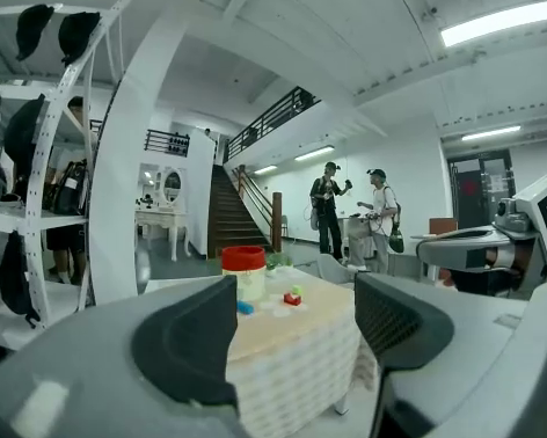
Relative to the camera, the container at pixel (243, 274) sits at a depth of 667 mm.
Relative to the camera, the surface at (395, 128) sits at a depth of 2623 mm.
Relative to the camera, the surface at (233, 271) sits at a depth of 667 mm.
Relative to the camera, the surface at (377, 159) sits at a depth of 3014 mm.
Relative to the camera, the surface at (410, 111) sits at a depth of 2131 mm.
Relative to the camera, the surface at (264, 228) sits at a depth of 4486 mm.
